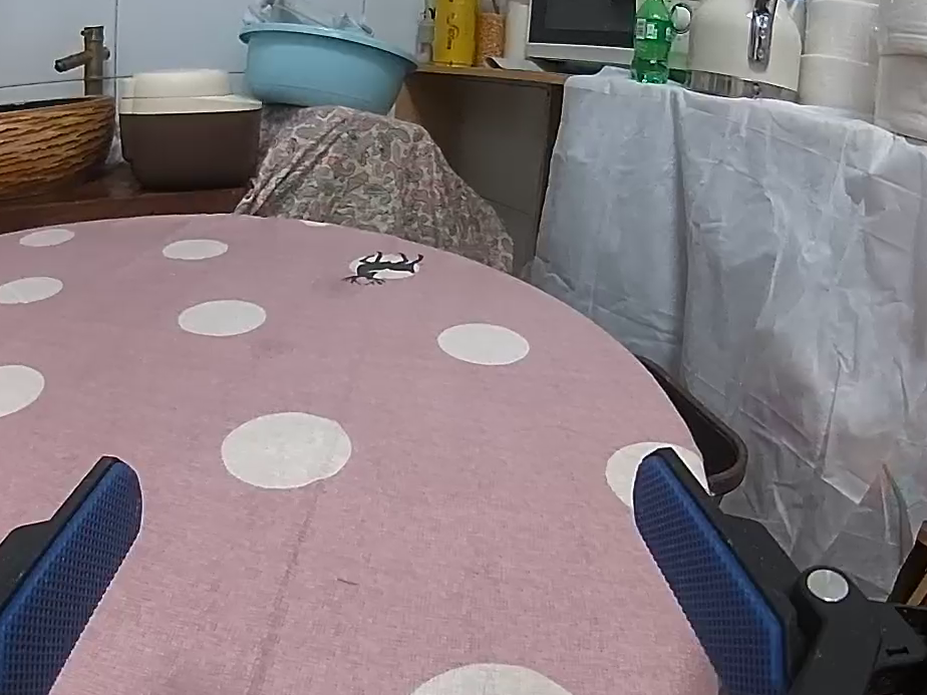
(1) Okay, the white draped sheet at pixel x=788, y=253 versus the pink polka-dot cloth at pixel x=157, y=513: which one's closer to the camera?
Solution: The pink polka-dot cloth.
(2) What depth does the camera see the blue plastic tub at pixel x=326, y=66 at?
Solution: 103.8 centimeters.
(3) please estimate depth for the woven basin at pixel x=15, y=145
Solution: 80.5 centimeters.
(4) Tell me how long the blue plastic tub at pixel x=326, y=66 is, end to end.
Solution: 30.6 centimeters.
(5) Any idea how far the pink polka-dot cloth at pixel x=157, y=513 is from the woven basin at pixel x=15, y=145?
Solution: 78.8 centimeters.
